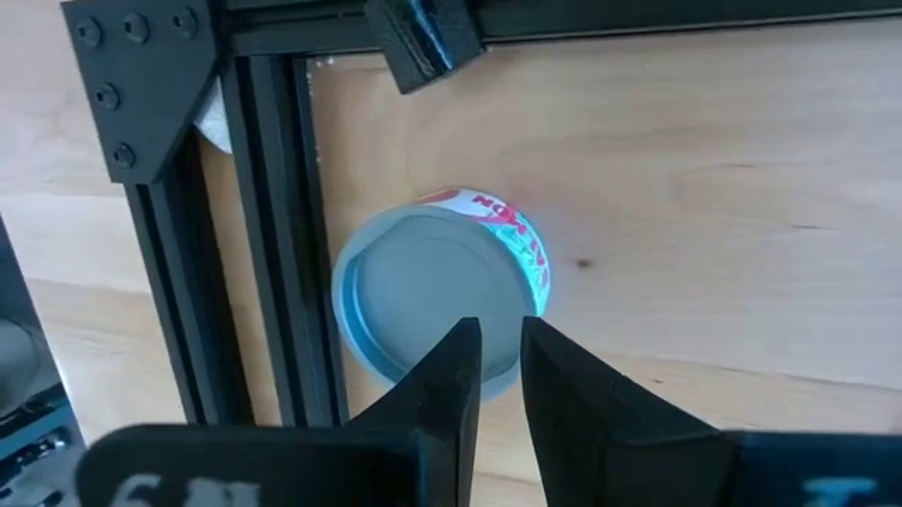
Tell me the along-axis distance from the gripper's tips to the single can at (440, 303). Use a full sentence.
The single can at (440, 303) lies ahead of the gripper tips, along the gripper axis, by 28 millimeters.
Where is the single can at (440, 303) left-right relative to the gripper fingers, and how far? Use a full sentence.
In the left-right direction, the single can at (440, 303) is displaced from the claw by 15 millimeters left.
